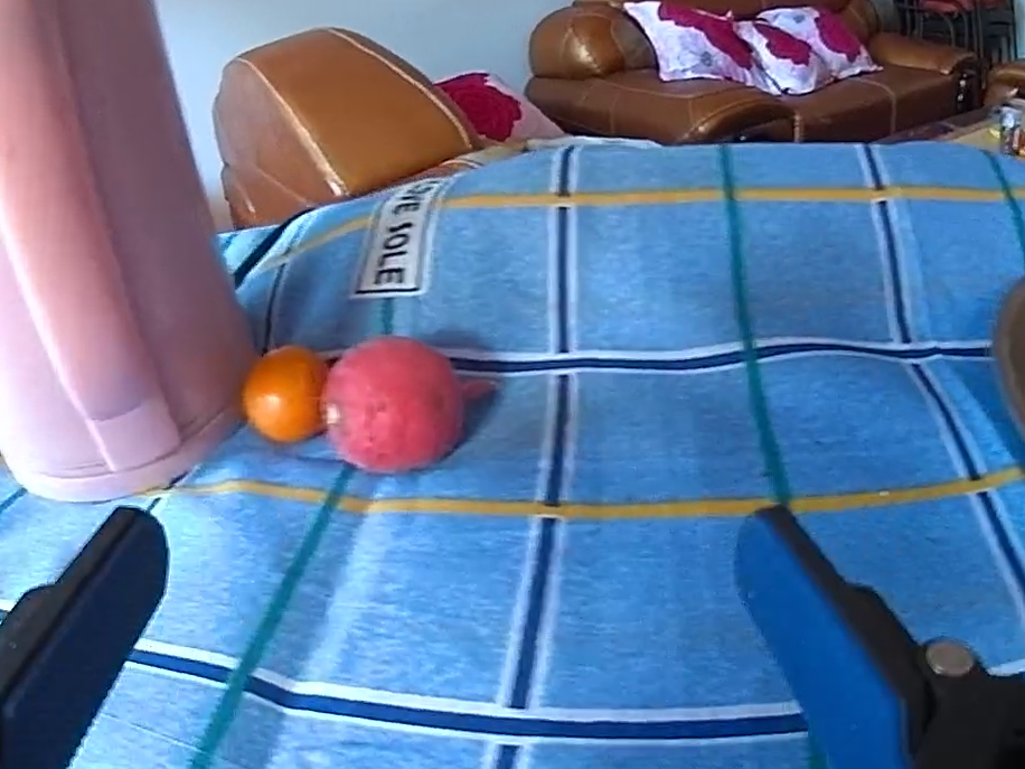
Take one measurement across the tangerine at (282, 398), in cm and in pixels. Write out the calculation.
Physical size ~ 3.9 cm
Opposite edges: (279, 444), (287, 347)
Apparent size = sqrt((287 - 279)**2 + (444 - 347)**2) = 97 px
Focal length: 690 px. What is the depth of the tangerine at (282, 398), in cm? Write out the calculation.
Depth = focal length * physical size / apparent size = 690 * 3.9 / 97 = 27.7 cm
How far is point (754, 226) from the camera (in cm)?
28.5
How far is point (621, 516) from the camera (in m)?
0.211
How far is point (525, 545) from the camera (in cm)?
20.6
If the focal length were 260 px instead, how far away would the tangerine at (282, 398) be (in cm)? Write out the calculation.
Depth = focal length * physical size / apparent size = 260 * 3.9 / 97 = 10.5 cm
